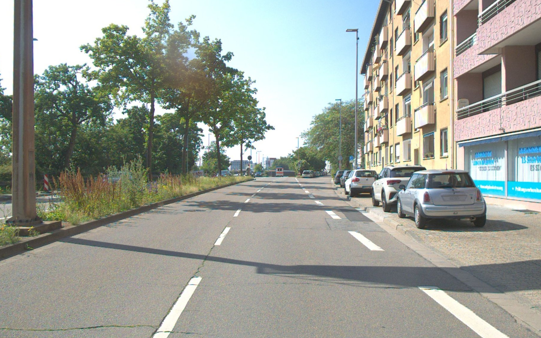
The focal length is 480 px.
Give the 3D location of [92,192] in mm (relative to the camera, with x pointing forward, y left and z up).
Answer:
(13604, 5016, -634)

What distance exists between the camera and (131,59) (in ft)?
70.7

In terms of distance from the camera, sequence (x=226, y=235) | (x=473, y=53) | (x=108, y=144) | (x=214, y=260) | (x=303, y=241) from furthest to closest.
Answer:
1. (x=108, y=144)
2. (x=473, y=53)
3. (x=226, y=235)
4. (x=303, y=241)
5. (x=214, y=260)

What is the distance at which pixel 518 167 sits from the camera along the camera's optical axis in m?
17.3

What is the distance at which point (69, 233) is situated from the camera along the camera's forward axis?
10.7m

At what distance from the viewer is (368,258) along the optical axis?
8576mm

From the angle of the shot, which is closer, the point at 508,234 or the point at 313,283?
the point at 313,283

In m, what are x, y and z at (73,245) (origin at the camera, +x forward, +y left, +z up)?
(9.43, 3.85, -1.42)

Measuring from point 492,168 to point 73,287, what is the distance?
56.7ft

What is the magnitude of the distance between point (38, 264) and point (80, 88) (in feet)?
126

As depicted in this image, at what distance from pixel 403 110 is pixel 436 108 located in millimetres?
8588

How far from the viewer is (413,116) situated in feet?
102

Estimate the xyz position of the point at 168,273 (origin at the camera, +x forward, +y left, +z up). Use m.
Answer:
(7.06, 1.50, -1.46)

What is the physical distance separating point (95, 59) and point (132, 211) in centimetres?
1095

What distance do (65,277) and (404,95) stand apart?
30.3m

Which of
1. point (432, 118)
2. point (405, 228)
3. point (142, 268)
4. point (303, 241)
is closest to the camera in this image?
point (142, 268)

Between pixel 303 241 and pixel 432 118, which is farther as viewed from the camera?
pixel 432 118

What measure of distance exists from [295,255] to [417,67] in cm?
2230

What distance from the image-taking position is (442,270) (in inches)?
298

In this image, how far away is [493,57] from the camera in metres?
18.4

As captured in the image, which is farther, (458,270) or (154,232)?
(154,232)

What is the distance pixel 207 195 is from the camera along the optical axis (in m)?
27.6

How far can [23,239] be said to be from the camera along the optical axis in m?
9.38
